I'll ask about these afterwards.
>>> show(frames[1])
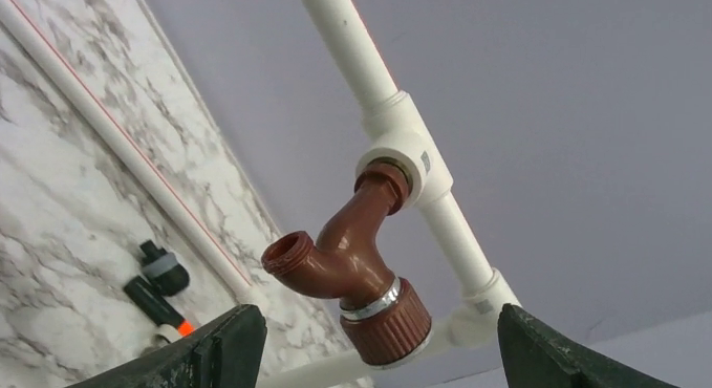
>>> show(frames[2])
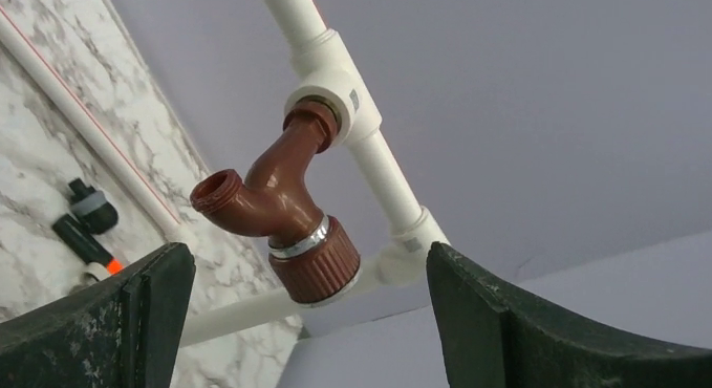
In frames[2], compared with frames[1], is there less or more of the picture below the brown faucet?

more

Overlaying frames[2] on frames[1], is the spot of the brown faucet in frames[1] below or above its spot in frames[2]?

below

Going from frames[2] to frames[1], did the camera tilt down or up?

up

